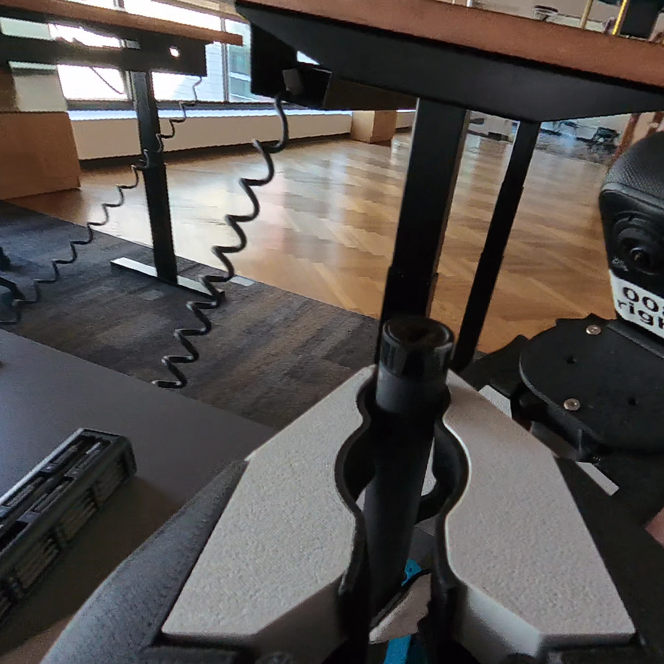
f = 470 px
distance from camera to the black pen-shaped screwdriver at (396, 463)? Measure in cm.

11.4 centimetres or so.

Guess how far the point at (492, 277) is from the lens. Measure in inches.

Approximately 67.0 inches.

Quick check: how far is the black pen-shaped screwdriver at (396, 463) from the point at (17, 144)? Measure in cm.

Around 357.7 centimetres, point to point.

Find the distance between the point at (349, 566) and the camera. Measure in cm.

Roughly 6.9 centimetres.

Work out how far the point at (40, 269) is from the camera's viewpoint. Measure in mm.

Maybe 2415 millimetres.

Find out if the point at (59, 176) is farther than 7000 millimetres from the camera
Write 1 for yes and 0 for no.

0

